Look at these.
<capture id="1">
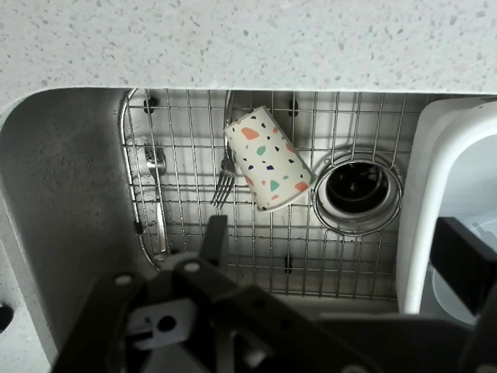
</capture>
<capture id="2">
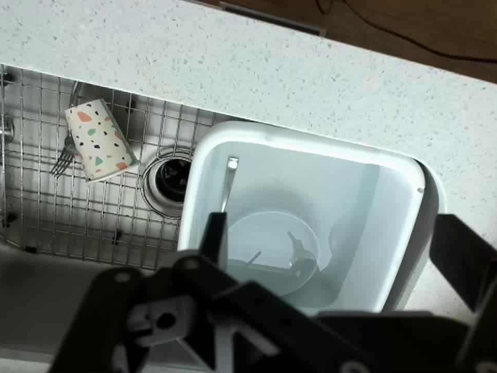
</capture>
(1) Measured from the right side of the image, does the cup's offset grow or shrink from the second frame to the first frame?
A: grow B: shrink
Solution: B
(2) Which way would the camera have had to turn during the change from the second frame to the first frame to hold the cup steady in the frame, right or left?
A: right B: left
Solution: A
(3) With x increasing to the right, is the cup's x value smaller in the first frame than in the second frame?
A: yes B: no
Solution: B
